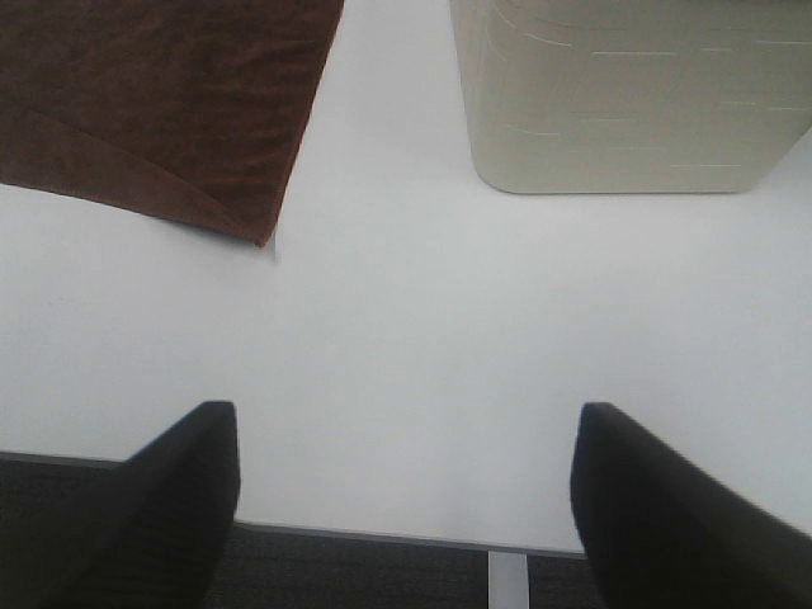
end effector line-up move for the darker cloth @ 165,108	16.9 centimeters to the left, 2.4 centimeters up
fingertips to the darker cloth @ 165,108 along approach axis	38.8 centimeters
